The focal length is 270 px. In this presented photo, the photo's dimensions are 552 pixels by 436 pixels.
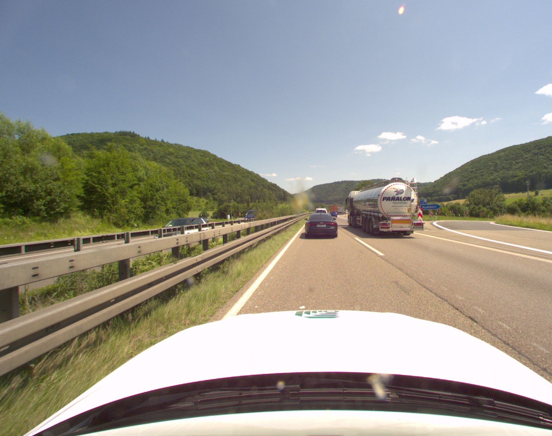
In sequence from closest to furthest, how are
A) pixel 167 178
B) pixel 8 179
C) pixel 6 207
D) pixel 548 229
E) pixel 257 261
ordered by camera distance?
pixel 257 261 < pixel 548 229 < pixel 8 179 < pixel 6 207 < pixel 167 178

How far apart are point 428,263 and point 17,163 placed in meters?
34.3

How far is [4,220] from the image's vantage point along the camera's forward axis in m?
25.7

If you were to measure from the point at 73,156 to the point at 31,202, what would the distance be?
868 cm

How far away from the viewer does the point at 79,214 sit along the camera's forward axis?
34.2 metres

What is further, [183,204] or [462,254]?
[183,204]

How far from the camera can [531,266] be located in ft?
20.0

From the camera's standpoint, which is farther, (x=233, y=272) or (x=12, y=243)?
(x=233, y=272)

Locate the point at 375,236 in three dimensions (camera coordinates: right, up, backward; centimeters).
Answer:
(575, -107, -1473)

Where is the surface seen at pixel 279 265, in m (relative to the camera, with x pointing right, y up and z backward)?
(0.18, -1.30, -7.66)

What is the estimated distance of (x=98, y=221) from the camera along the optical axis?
3483 centimetres

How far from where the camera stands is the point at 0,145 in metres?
24.9

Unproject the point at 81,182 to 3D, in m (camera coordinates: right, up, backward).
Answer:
(-20.93, 3.95, -32.99)

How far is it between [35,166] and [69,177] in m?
4.33

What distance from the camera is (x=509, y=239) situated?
11490 millimetres

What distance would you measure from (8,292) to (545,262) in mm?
10224

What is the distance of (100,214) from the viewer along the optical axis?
38030 mm

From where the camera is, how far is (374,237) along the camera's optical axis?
14.7 m

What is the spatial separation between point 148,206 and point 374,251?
1516 inches

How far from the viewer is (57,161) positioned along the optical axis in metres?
34.2

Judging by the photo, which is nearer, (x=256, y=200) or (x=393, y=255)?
(x=393, y=255)

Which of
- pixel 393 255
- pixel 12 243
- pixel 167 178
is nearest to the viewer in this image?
pixel 12 243

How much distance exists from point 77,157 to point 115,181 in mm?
4488
